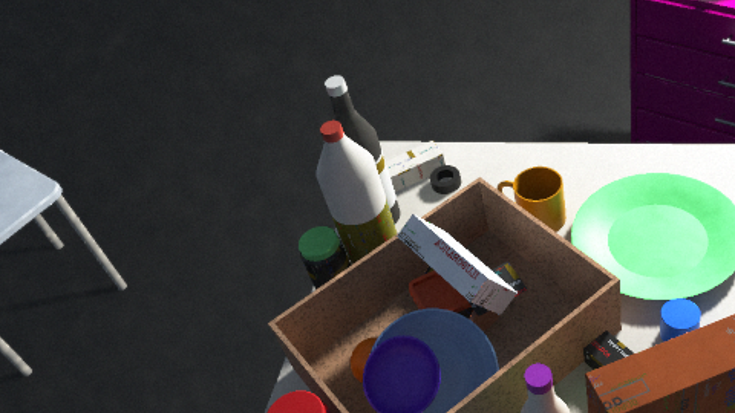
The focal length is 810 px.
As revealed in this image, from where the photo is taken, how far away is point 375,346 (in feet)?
3.686

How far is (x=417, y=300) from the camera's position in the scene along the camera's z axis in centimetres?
117.5

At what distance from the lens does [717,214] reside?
1.252 m

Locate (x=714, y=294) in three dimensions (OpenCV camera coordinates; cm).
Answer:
(51.4, 13.1, 116.7)

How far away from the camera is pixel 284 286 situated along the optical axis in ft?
8.526

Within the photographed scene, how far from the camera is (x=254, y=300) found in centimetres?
258.8

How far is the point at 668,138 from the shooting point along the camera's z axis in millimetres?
2393

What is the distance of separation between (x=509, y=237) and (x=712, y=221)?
12.75 inches

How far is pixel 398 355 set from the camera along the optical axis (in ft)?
3.680

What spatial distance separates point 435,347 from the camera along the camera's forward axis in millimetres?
1155

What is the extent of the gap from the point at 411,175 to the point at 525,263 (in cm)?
29.2

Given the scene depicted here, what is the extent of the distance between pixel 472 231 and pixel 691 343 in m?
0.566

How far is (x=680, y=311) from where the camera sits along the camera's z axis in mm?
1105

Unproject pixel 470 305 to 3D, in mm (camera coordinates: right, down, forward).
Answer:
(149, 143, 1160)

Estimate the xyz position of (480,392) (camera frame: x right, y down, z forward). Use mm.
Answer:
(142, 236, 1017)
